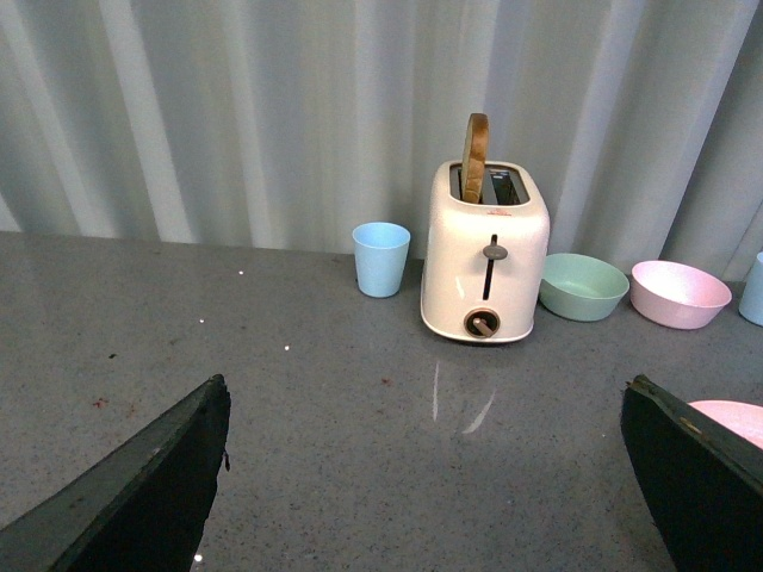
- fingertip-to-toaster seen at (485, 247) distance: 39.4 cm
